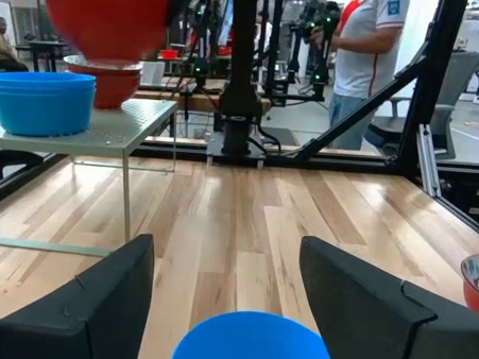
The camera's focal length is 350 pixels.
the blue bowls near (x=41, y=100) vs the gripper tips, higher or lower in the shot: higher
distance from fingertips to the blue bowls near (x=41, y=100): 32.2 centimeters
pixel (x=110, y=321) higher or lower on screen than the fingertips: lower
